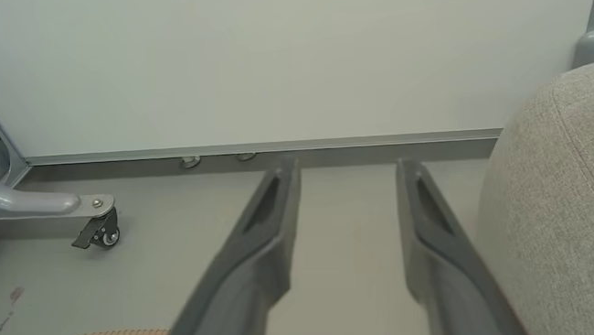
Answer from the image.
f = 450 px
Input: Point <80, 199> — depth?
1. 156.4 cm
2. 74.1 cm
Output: 2
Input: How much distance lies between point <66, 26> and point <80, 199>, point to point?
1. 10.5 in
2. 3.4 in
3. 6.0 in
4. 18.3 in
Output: 1
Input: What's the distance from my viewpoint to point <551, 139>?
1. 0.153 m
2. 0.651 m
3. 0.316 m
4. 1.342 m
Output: 3
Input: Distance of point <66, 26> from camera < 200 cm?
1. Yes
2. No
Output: 1
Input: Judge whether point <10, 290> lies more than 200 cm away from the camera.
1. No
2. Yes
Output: 1
